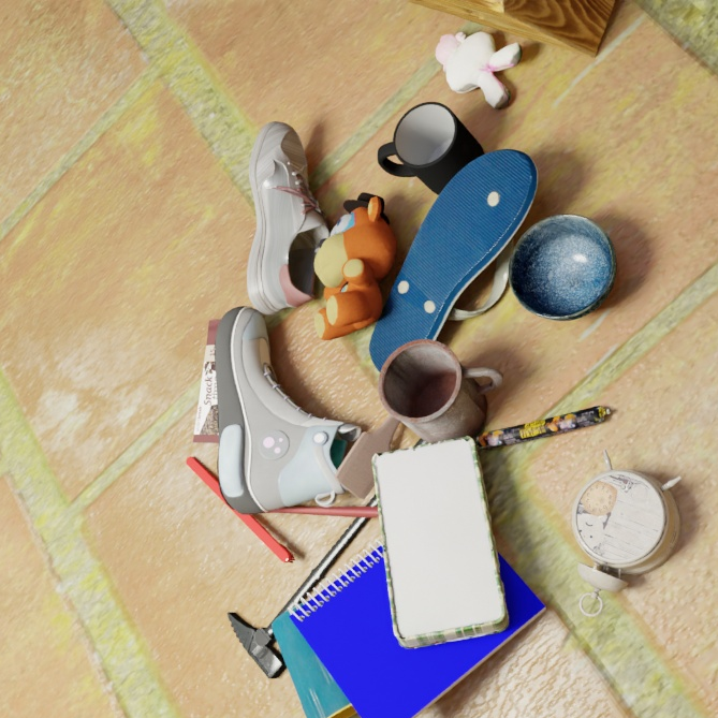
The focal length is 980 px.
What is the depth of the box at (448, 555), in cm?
100.7
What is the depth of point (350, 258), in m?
1.074
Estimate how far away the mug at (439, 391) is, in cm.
103.7
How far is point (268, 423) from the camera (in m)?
1.093
